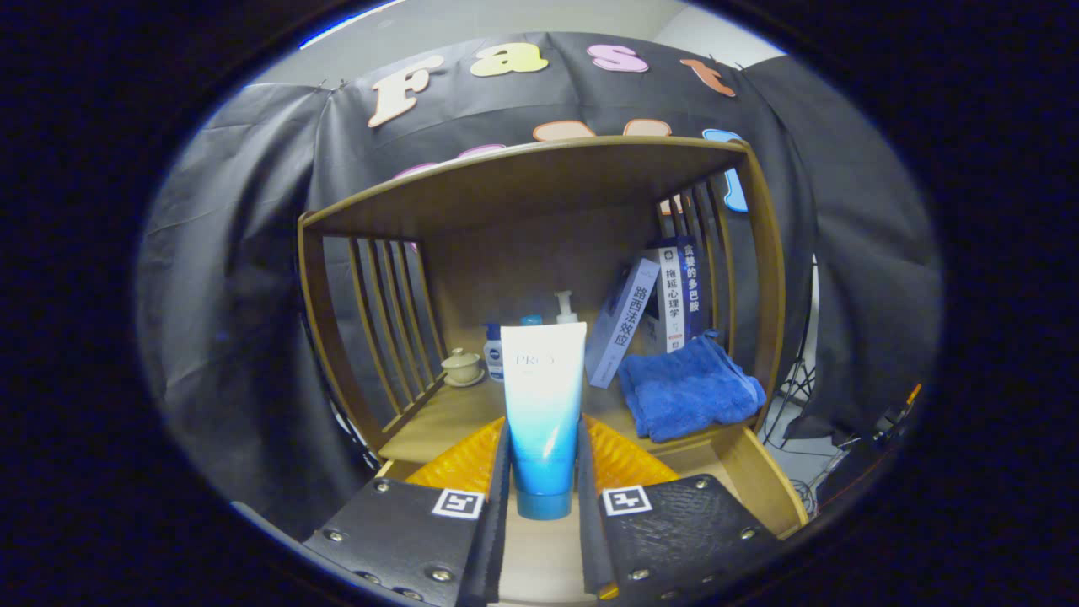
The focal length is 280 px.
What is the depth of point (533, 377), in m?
0.120
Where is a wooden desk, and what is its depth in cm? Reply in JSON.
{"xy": [438, 421], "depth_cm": 39.9}
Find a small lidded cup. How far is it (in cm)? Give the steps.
Pixel: (462, 367)
Edges: (442, 367), (484, 367)
Size in the image = 484 - 442 = 42 px
Actual size ~ 8.5 cm
Depth = focal length * actual size / size in the image = 280 * 8.5 / 42 = 56.7 cm
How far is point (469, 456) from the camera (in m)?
0.094
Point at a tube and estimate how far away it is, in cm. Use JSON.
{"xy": [544, 413], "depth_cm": 11.6}
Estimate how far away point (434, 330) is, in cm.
58.4
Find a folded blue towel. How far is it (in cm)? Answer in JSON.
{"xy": [687, 388], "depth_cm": 29.9}
